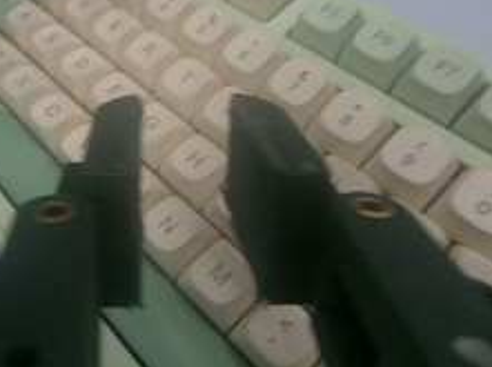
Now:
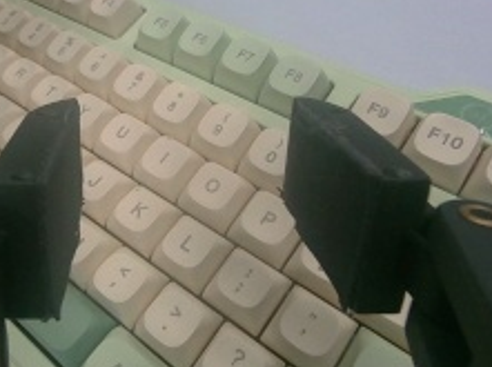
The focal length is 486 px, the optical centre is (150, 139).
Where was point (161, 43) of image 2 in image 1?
[327, 36]
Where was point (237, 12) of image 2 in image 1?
[391, 4]
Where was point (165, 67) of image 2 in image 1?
[329, 67]
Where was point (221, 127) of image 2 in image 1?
[414, 158]
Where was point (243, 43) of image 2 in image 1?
[444, 52]
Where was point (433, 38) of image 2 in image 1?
out of view
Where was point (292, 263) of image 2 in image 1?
out of view
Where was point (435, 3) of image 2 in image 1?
out of view
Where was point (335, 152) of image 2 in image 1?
on the gripper
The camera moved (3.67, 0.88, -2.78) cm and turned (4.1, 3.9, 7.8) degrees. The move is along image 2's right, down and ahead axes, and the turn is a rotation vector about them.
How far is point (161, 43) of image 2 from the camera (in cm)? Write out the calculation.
In image 1: (327, 36)
Lens distortion: small
With the camera's turn undone = (327, 36) rotated by (-4.1, -3.9, -7.8) degrees = (276, 54)
Shift in x = 276 − 161 = 115 px
Pixels from centre = 276 − 150 = 126 px
Depth = (focal length × move right − pixels from centre × move ahead) / shift = (486 × 3.67 − 126 × (-2.78)) / 115 = (1783.62 − (-350.28)) / 115 = 2133.9 / 115 = 18.6 cm
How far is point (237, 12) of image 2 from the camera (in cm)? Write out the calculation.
In image 1: (391, 4)
Lens distortion: small
With the camera's turn undone = (391, 4) rotated by (-4.1, -3.9, -7.8) degrees = (330, 16)
Shift in x = 330 − 237 = 93 px
Pixels from centre = 330 − 150 = 180 px
Depth = (focal length × move right − pixels from centre × move ahead) / shift = (486 × 3.67 − 180 × (-2.78)) / 93 = (1783.62 − (-500.4)) / 93 = 2284.02 / 93 = 24.6 cm
